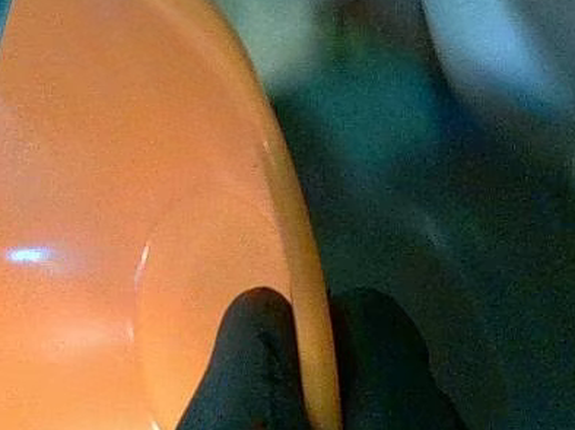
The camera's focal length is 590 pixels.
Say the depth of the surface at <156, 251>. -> It's about 18.0 centimetres away.
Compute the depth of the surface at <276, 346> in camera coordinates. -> About 7.2 centimetres from the camera.
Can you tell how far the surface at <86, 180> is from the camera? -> It's 18.4 centimetres away.
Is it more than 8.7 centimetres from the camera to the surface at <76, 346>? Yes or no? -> yes
